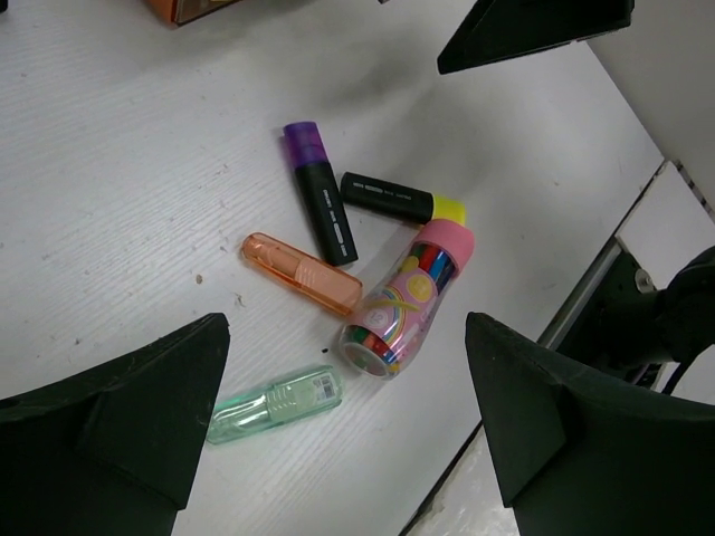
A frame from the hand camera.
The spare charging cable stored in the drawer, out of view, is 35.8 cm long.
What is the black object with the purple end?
It looks like a marker or highlighter with a purple cap.
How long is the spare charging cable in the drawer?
The spare charging cable is 35.8 cm long.
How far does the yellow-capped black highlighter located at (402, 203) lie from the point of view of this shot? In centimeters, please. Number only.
33.3
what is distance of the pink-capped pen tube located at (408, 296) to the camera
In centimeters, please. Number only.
28.0
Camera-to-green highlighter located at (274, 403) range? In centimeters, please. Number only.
25.5
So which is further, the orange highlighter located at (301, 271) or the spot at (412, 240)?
spot at (412, 240)
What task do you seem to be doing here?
You seem to be picking up or sorting stationery scattered on a white table.
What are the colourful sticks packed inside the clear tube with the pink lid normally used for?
They are normally used for drawing and colouring.
